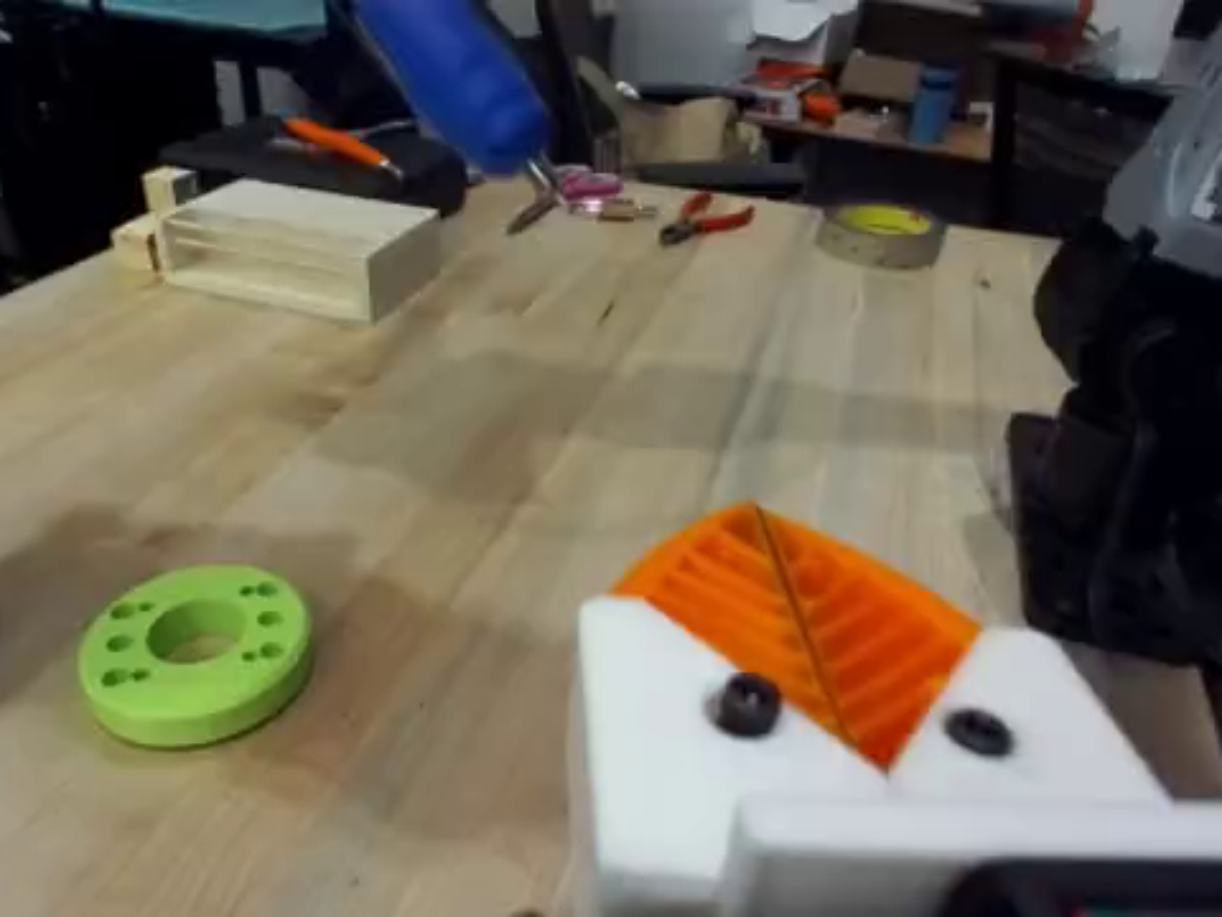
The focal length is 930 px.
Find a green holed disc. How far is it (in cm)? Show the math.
Location: (194, 650)
Opposite edges: (80, 655), (309, 655)
Size in the image = 309 − 80 = 229 px
True size ≈ 8.7 cm
Depth = focal length × true size / size in the image = 930 × 8.7 / 229 = 35.3 cm
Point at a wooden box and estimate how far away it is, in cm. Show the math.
Location: (319, 253)
Opposite edges: (160, 227), (436, 272)
Size in the image = √((436 − 160)² + (272 − 227)²) = 280 px
True size ≈ 21.2 cm
Depth = focal length × true size / size in the image = 930 × 21.2 / 280 = 70.4 cm
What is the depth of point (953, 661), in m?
0.12
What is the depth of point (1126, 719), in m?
0.38
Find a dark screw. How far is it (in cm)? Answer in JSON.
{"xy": [749, 699], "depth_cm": 11.0}
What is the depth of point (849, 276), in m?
0.77
